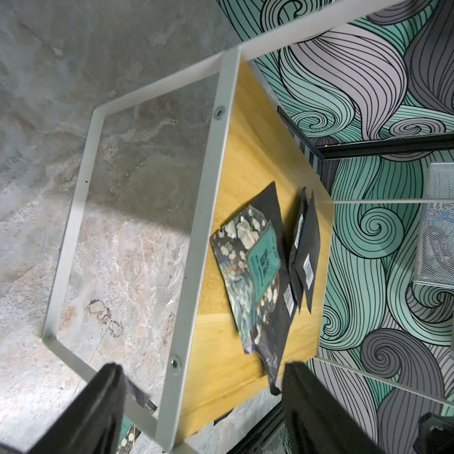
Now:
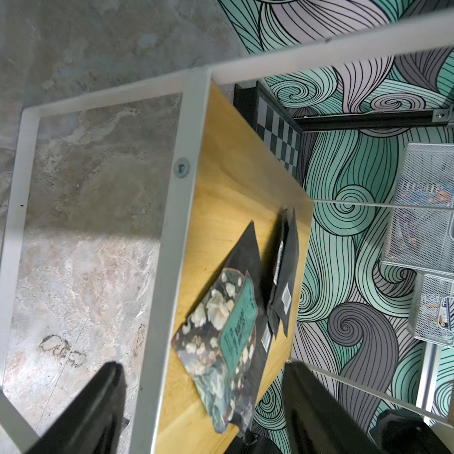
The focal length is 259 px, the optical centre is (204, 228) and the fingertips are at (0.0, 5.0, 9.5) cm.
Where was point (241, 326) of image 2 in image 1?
[266, 263]
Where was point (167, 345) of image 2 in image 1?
[206, 238]
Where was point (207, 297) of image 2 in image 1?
[237, 219]
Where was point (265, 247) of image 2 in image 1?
[287, 214]
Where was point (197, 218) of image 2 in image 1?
[230, 150]
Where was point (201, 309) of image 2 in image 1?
[232, 226]
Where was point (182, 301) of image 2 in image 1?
[218, 210]
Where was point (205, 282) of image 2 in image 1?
[236, 208]
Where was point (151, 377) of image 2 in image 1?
[193, 265]
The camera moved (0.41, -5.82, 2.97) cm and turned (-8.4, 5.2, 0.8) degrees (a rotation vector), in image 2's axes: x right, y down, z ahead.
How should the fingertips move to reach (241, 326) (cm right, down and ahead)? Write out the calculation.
Match in image 1: (266, 263)
Lens distortion: small
Corrected for the turn = (266, 263) rotated by (8.4, -5.2, -0.8) degrees = (241, 224)
Parallax in y = 224 - 326 = -102 px
Pixels from centre = 224 - 228 = -4 px
Depth = (focal length · move down - pixels from centre · move ahead) / parallax = (259 · (-5.82) - (-4) · 2.97) / (-102) = (-1507.38 - (-11.88)) / (-102) = -1495.5 / (-102) = 14.7 cm
Right of the camera ≈ 2.1 cm
Down from the camera ≈ 5.2 cm
Offset = (right, down, depth) - fingertips = (2.1, 5.2, 14.7) - (0.0, 5.0, 9.5) = (2.1, 0.2, 5.2) cm
Between the fingers? no
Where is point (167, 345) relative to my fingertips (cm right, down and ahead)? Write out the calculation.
Match in image 1: (206, 238)
Lens distortion: small
Corrected for the turn = (206, 238) rotated by (8.4, -5.2, -0.8) degrees = (182, 200)
Parallax in y = 200 - 345 = -145 px
Pixels from centre = 200 - 228 = -28 px
Depth = (focal length · move down - pixels from centre · move ahead) / parallax = (259 · (-5.82) - (-28) · 2.97) / (-145) = (-1507.38 - (-83.16)) / (-145) = -1424.22 / (-145) = 9.8 cm
Right of the camera ≈ -1.4 cm
Down from the camera ≈ 4.2 cm
Offset = (right, down, depth) - fingertips = (-1.4, 4.2, 9.8) - (0.0, 5.0, 9.5) = (-1.4, -0.8, 0.3) cm
Between the fingers? maybe
